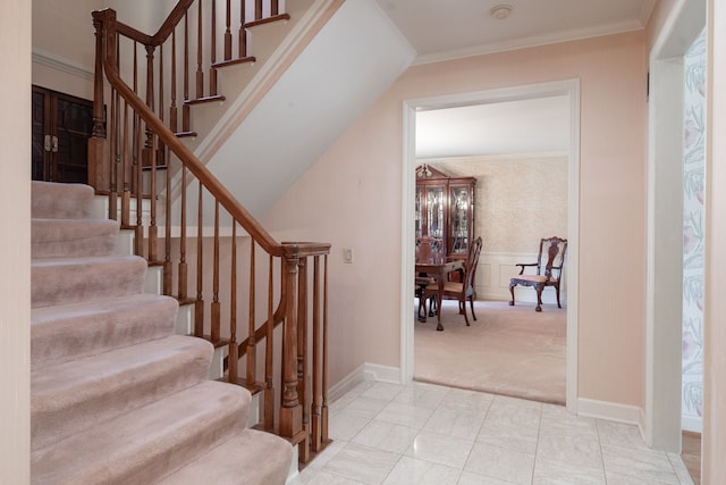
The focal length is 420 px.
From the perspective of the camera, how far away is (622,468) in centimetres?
208

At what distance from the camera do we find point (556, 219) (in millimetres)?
7195

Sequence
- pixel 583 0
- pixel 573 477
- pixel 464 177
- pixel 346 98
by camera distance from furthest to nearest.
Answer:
pixel 464 177 > pixel 346 98 > pixel 583 0 > pixel 573 477

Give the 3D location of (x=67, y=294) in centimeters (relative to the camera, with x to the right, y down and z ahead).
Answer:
(-136, 24, 194)

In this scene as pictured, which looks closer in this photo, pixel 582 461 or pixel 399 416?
pixel 582 461

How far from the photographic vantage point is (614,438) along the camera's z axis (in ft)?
7.82

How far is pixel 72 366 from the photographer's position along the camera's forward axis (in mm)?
1654

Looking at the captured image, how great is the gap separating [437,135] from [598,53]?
3428 mm

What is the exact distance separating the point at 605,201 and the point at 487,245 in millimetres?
5144

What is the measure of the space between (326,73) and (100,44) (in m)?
1.38

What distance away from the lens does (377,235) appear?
3350mm

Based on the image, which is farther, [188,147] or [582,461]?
[188,147]

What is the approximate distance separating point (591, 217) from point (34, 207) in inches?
128

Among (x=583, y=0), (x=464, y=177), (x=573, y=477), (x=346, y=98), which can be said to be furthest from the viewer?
(x=464, y=177)

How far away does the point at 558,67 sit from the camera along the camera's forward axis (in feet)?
9.16

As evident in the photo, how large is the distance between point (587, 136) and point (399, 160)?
127 cm

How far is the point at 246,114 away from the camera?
2.54 meters

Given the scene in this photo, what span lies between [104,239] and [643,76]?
3.25m

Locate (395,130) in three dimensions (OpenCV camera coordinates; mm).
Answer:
(250, -869, 3266)

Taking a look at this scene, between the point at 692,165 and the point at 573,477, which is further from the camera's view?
the point at 692,165

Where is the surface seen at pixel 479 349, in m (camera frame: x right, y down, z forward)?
(1.17, 1.08, 4.26)

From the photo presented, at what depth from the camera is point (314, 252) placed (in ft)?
6.81

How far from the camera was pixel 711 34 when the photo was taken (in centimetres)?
129
